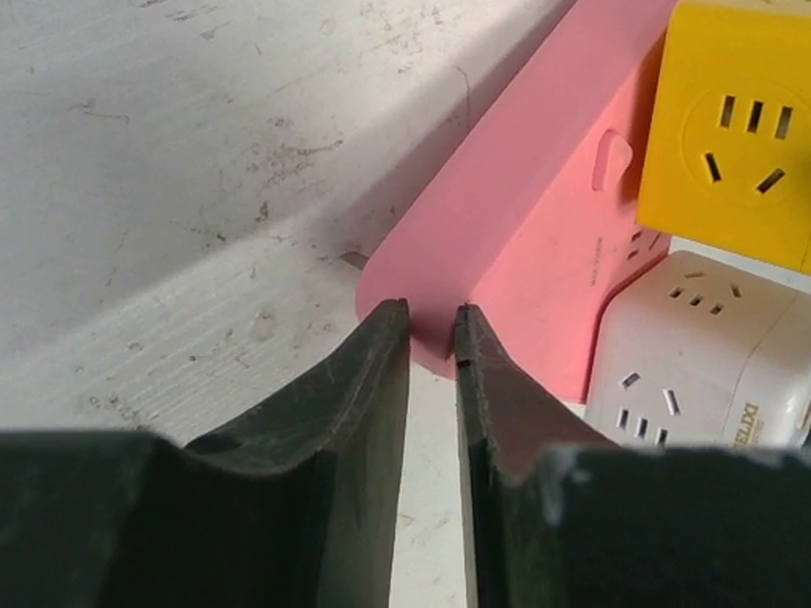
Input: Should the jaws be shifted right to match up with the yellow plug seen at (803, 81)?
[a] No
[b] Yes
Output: b
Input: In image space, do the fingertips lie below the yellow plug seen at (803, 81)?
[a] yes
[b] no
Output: a
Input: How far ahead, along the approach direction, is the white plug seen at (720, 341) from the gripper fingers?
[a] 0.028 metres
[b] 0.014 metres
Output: b
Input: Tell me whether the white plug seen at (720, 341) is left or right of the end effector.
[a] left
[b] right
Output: b
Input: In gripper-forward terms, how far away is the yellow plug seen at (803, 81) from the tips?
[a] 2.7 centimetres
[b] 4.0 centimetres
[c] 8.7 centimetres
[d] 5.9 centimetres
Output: b
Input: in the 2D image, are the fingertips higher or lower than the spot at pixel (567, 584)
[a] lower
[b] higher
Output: b
